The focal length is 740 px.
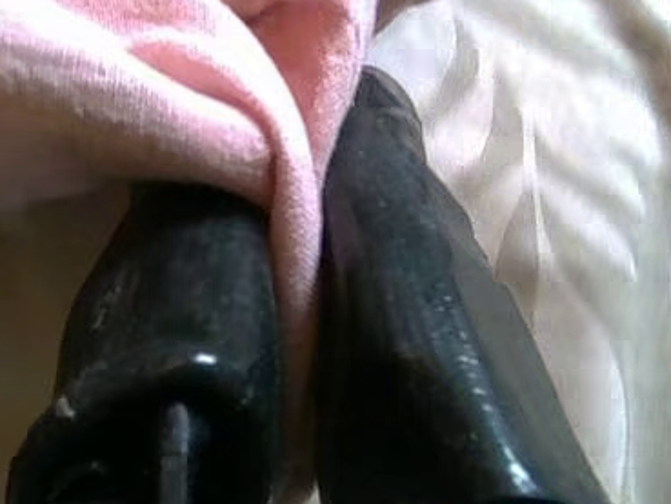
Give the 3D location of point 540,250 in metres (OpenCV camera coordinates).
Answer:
(0.036, -0.001, 0.133)

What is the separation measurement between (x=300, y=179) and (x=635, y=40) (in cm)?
11.7

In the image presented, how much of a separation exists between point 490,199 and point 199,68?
79mm

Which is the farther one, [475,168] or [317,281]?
[475,168]

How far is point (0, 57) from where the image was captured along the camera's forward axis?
0.058m

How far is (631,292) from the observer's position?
13.5 cm

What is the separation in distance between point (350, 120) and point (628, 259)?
82 mm

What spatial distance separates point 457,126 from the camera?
134mm

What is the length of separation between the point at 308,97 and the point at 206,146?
0.040ft

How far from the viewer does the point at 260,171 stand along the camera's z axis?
0.063 metres

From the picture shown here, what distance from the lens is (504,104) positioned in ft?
0.455

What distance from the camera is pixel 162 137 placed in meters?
0.060

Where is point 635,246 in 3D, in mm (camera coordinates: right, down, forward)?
(54, -1, 138)

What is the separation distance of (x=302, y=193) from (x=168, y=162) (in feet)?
0.039

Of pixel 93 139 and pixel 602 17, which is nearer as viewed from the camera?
pixel 93 139

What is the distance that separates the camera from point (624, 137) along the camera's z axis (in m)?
0.145

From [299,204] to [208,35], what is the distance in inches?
0.78

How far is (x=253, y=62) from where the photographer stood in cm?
6.7

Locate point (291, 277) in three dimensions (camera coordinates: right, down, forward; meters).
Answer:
(-0.004, 0.002, 0.063)

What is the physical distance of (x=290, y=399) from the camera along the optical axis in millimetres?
65
